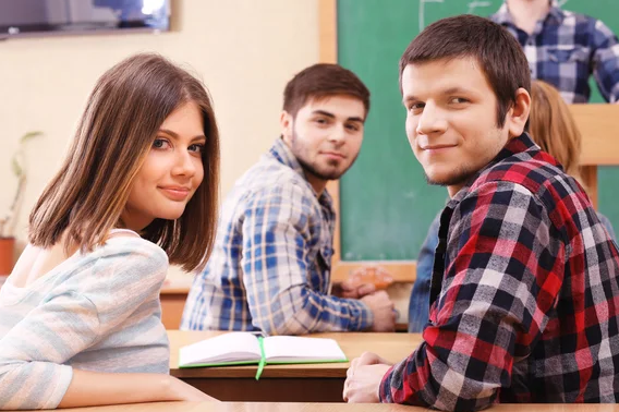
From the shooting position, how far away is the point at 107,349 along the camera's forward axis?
4.00 feet

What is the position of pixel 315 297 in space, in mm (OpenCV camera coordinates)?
(17, 258, 2263)

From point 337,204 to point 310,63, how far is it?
24.1 inches

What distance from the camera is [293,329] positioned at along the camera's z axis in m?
2.23

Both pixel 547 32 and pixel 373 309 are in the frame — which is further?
pixel 547 32

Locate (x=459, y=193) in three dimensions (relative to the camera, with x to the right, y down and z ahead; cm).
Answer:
(23, -2, 124)

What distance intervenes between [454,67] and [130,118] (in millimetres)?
534

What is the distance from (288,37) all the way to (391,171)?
0.73 m

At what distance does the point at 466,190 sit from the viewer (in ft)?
4.03

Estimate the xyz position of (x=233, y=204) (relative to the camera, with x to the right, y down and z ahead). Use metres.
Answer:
(-0.23, 0.00, 2.41)

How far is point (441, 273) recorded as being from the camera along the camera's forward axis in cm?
127

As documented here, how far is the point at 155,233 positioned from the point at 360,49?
6.63ft

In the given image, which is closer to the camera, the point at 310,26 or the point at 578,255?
the point at 578,255

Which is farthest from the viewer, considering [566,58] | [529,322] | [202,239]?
[566,58]

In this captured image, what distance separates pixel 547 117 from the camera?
2362 millimetres

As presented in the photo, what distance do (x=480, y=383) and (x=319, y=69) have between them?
178 centimetres

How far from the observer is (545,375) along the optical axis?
1.14 m

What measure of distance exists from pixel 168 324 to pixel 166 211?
1.93m

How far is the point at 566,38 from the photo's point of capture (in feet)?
10.7

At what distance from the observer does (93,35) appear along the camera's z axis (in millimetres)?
3552

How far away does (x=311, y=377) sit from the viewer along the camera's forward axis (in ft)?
5.89

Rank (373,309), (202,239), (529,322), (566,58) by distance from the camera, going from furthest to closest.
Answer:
(566,58) > (373,309) > (202,239) > (529,322)

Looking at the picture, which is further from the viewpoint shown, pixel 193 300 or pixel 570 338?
pixel 193 300
